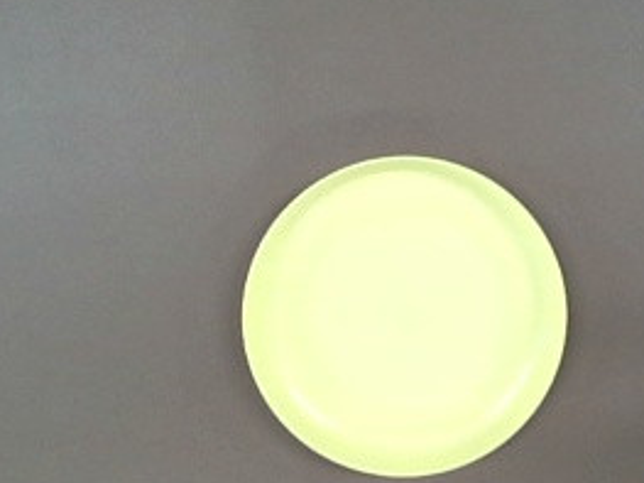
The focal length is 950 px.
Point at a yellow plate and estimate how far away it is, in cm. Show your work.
Location: (405, 312)
Edge pixels: (241, 317), (569, 317)
Apparent size = 569 - 241 = 328 px
True size: about 18.8 cm
Distance from the camera = focal length * true size / apparent size = 950 * 18.8 / 328 = 54.5 cm
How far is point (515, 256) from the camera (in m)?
0.544
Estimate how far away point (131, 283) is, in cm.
54.9
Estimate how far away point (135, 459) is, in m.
0.562
